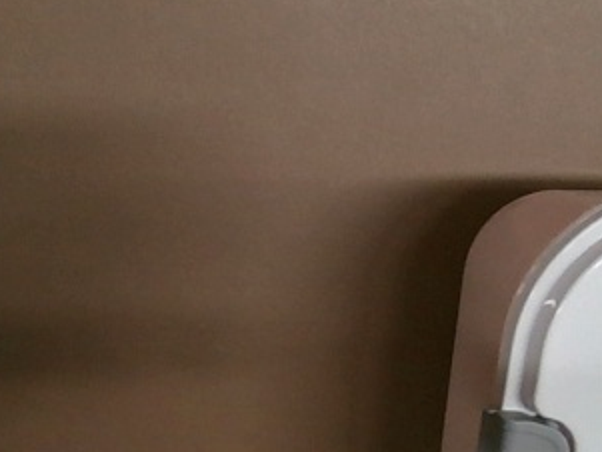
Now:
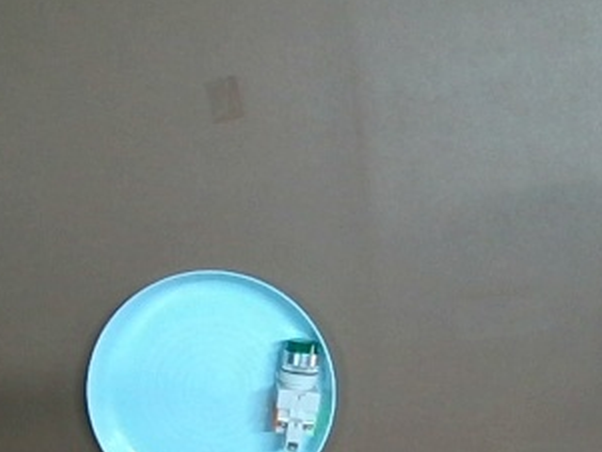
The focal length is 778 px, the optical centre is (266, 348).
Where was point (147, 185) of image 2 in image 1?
out of view
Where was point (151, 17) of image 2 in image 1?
out of view
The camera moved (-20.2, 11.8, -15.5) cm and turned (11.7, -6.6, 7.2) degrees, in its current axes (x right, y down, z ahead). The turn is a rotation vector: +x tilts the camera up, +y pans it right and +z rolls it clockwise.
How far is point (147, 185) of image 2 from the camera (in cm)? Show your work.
Same point in image 1: out of view, so can't triangulate
Depth by eye ≈ 56.6 cm
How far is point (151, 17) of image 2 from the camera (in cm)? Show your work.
Same point in image 1: out of view, so can't triangulate
Depth by eye ≈ 54.7 cm
